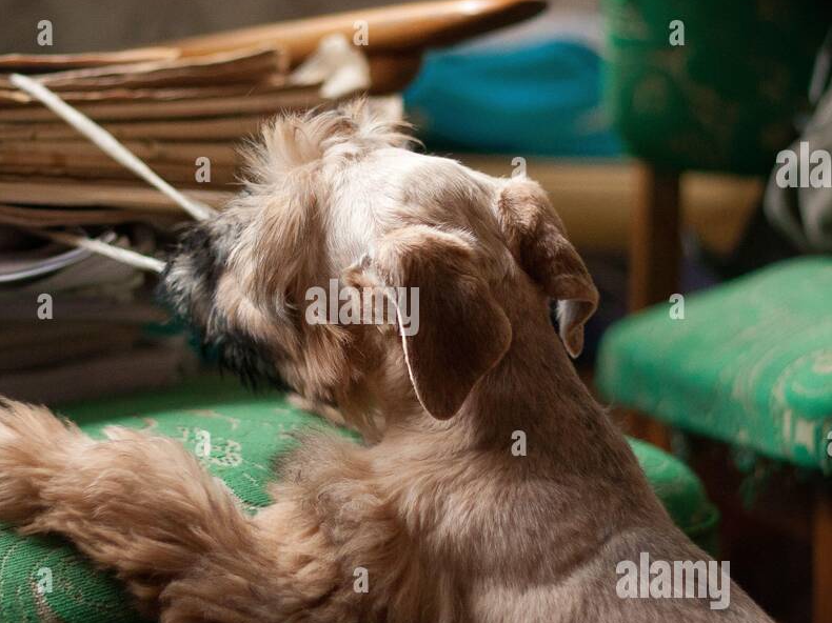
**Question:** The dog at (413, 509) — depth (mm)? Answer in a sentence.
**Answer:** The picture puts the dog at (413, 509) at a depth of 718 mm.

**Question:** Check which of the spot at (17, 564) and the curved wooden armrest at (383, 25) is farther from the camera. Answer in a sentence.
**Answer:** Between the spot at (17, 564) and the curved wooden armrest at (383, 25), the object deeper in the scene is the curved wooden armrest at (383, 25).

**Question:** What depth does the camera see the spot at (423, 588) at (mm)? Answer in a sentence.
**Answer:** Relative to the camera, the spot at (423, 588) sits at a depth of 710 mm.

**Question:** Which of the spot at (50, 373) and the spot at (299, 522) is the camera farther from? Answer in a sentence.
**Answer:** Of the spot at (50, 373) and the spot at (299, 522), the camera is farther from the spot at (50, 373).

